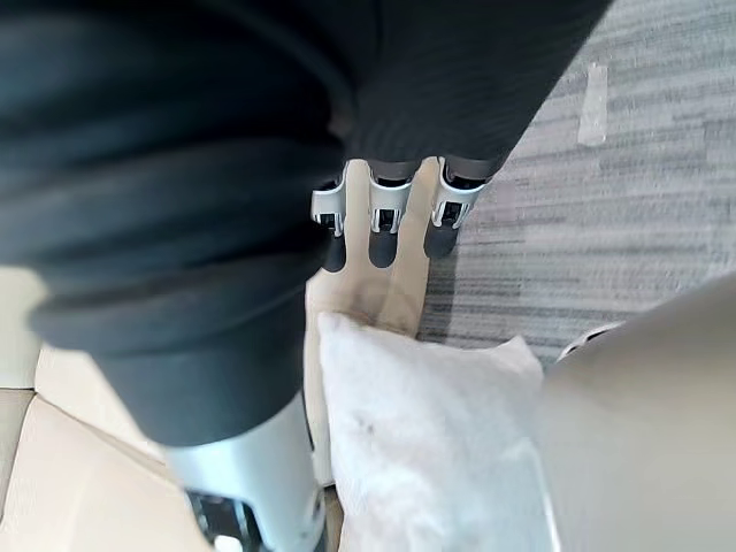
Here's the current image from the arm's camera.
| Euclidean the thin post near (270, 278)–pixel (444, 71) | no thin post in view |
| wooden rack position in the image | no wooden rack in view |
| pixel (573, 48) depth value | 2.7 inches |
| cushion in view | true |
